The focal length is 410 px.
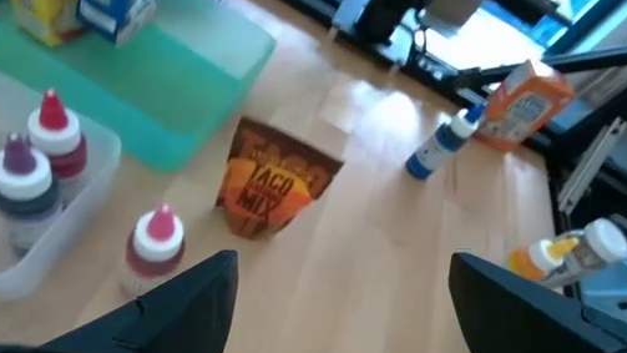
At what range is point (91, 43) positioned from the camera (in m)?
0.415

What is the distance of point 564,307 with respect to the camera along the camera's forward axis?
73 mm

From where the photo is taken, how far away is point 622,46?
1.777ft

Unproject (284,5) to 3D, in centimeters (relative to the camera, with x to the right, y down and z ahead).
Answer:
(-4.3, -25.0, 60.4)

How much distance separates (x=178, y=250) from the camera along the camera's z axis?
0.790ft

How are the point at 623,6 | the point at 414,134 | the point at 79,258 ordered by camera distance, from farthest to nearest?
1. the point at 623,6
2. the point at 414,134
3. the point at 79,258

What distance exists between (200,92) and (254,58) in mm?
72

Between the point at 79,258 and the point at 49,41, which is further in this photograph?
the point at 49,41

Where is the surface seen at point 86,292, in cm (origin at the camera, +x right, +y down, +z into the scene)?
(-16.4, 8.4, 28.3)

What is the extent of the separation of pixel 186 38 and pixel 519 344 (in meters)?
0.473

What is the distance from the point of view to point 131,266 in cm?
24.4

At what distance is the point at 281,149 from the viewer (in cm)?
28.9

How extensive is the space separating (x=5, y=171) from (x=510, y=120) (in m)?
0.585

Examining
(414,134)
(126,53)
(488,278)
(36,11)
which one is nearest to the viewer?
(488,278)

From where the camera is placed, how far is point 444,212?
1.619ft

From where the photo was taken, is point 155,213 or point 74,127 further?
point 74,127

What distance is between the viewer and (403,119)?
56.6 centimetres

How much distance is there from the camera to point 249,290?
33.5 centimetres

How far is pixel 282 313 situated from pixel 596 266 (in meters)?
0.333

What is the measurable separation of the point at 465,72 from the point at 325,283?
0.414m

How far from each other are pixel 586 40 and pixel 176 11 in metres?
3.614

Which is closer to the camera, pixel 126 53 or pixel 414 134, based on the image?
pixel 126 53

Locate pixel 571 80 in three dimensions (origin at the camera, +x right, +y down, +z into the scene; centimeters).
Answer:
(38.1, -14.1, 60.7)
